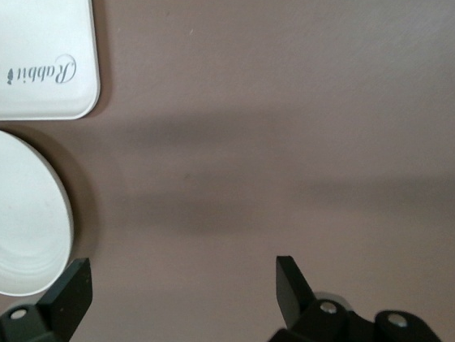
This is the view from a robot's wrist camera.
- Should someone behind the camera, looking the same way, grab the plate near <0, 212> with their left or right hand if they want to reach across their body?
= right
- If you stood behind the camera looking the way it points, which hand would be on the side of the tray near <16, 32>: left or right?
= left
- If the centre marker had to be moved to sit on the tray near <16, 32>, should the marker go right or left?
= left
